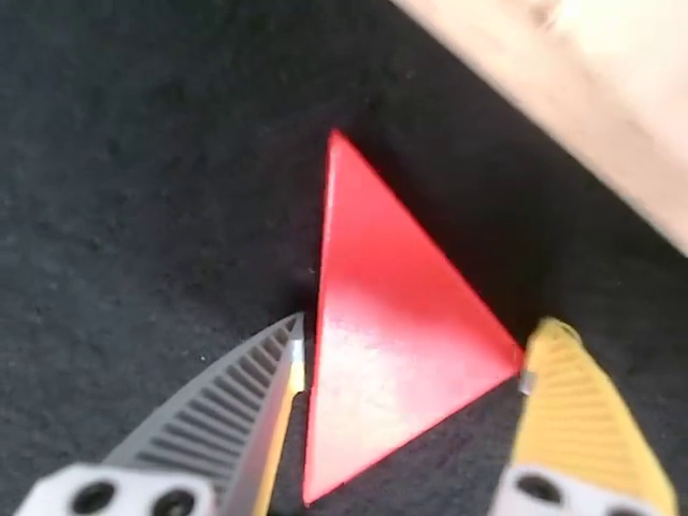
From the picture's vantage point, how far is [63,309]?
4.24 inches

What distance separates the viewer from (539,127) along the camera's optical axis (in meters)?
0.096

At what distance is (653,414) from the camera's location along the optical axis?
0.124 metres

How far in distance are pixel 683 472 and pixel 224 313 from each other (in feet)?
0.431

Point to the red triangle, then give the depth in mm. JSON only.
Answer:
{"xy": [371, 313], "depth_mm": 109}

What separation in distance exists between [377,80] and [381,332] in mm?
54

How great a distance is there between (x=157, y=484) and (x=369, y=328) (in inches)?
2.14

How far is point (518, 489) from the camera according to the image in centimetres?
7.1

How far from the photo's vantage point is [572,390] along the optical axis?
0.096 meters

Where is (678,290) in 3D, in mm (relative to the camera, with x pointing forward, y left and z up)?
(110, -78, -9)

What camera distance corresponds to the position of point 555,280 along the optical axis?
11.1 centimetres

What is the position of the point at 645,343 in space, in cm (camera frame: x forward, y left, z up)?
(11.5, -7.4, -2.2)

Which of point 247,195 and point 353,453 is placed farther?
point 353,453

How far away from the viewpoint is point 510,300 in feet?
0.371

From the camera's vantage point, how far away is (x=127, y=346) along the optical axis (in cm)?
11.1

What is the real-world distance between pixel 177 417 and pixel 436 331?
0.057 m

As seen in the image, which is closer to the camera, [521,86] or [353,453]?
[521,86]
